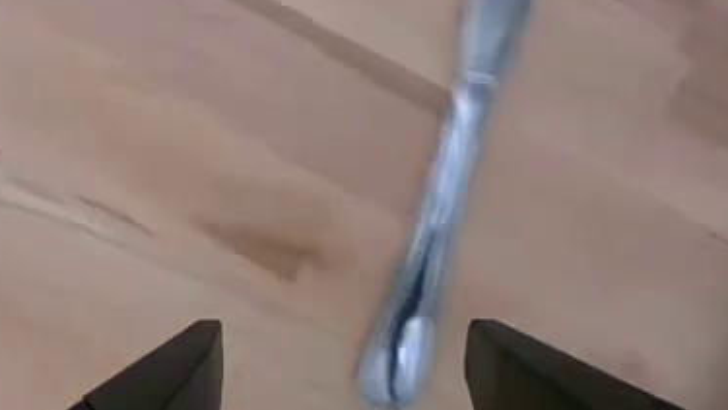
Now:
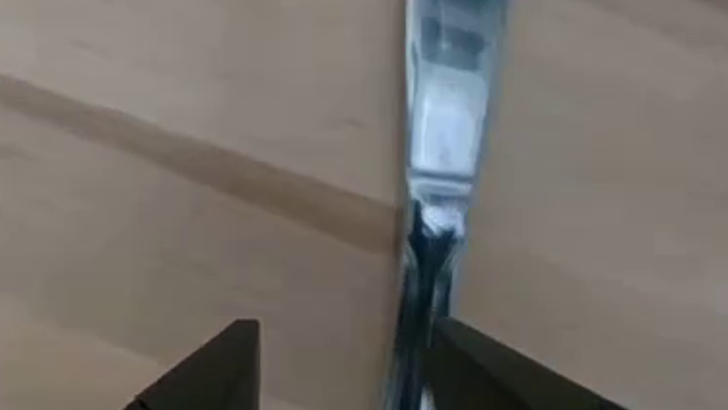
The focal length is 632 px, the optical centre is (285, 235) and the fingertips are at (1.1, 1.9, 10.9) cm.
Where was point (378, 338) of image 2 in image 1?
[419, 162]
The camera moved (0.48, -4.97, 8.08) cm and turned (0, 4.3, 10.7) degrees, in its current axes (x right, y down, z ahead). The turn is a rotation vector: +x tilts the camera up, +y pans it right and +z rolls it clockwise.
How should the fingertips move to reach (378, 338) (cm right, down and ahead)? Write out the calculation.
In image 1: (419, 162)
Lens distortion: small
Without the rotation = (419, 162) rotated by (0, -4.3, -10.7) degrees = (355, 144)
Shift in y = 144 − 338 = -194 px
Pixels from centre = 144 − 235 = -91 px
Depth = (focal length × move down − pixels from centre × move ahead) ÷ shift = (632 × (-4.97) − (-91) × 8.08) ÷ (-194) = (-3141.04 − (-735.28)) ÷ (-194) = -2405.76 ÷ (-194) = 12.4 cm
Right of the camera = (x − centre x) × depth ÷ focal length = (378 − 285) × 12.4 ÷ 632 = 1.8 cm
Down from the camera = (y − centre y) × depth ÷ focal length = (338 − 235) × 12.4 ÷ 632 = 2.0 cm
Offset = (right, down, depth) − fingertips = (1.8, 2.0, 12.4) − (1.1, 1.9, 10.9) = (0.7, 0.1, 1.5) cm
Would the fingertips close on that exact spot? maybe
